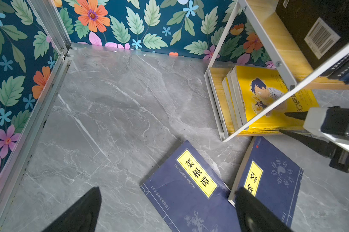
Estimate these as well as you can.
**Tell me which way, left or right, the TCP should go for the black book located at 318,11.**
right

**In gripper-forward terms, how far away is the black book located at 318,11 from the tips? [centimeters] Just the number.**
15

**Homework: in the wrist camera image, how far above or below the gripper axis is the black book located at 318,11? [centimeters] Just the number. Count down as positive.**
-11

